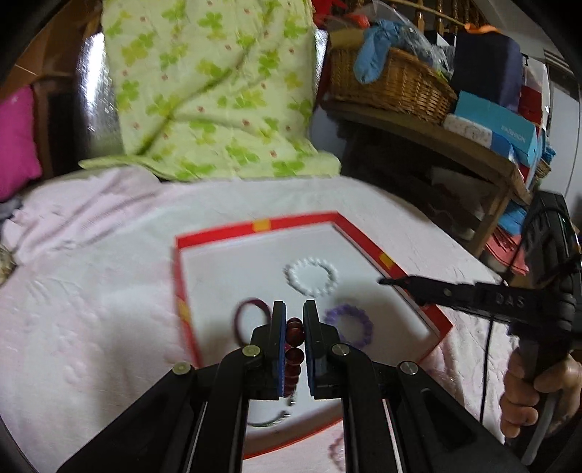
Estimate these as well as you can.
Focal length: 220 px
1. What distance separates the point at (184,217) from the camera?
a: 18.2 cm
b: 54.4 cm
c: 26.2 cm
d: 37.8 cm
d: 37.8 cm
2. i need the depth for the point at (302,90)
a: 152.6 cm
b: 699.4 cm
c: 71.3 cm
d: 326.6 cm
c: 71.3 cm
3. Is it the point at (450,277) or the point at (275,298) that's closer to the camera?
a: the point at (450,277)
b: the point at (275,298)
b: the point at (275,298)
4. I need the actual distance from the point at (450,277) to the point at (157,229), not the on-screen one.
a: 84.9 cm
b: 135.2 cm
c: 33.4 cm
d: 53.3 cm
d: 53.3 cm
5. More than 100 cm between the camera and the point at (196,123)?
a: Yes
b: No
b: No
